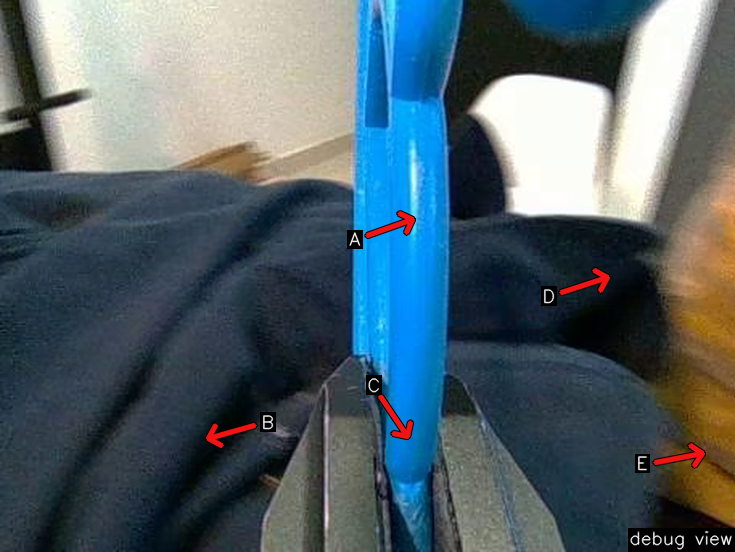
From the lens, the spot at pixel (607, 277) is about 9.6 inches away.
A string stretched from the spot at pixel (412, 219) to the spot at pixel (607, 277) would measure 7.5 inches.
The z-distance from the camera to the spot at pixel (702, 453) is 13.0 inches.
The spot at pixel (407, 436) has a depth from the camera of 3.0 inches.
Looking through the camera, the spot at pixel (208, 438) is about 6.4 inches away.
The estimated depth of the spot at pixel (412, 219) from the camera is 2.8 inches.
